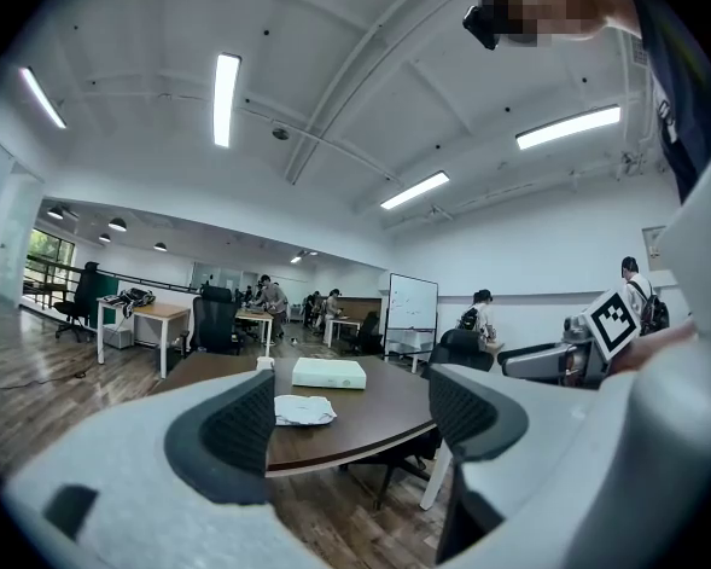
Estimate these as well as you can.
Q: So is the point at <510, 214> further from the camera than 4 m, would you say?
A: No.
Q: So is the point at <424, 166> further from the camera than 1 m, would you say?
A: Yes.
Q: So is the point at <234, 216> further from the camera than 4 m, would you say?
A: No.
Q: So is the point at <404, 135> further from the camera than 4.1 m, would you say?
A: No.
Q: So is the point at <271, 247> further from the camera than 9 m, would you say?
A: No.
